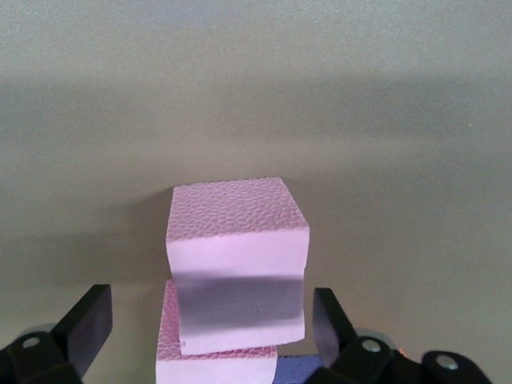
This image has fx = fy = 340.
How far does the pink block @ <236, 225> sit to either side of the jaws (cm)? That's 1 cm right.
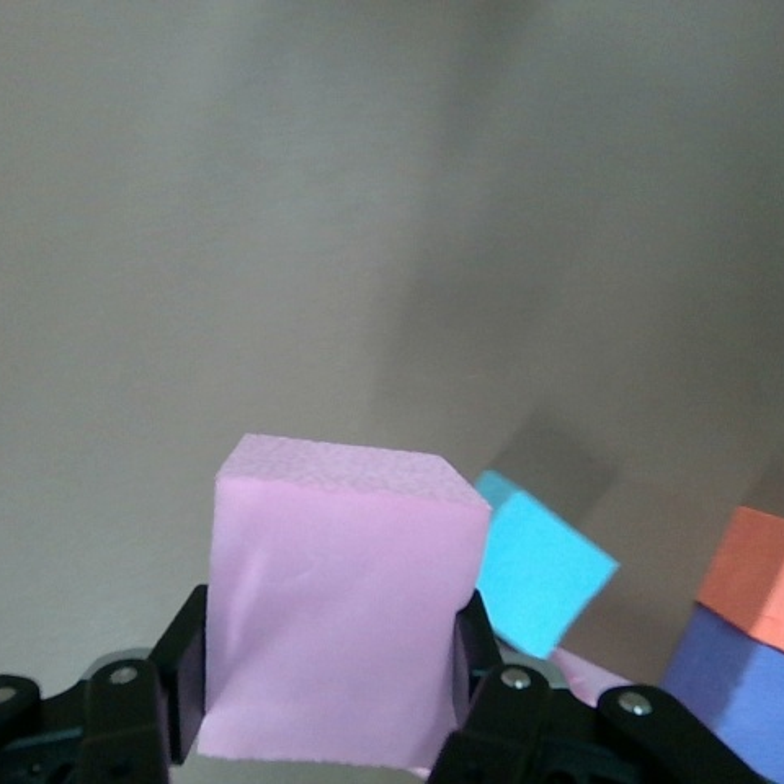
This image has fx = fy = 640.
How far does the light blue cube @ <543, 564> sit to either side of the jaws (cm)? That's 9 cm right.
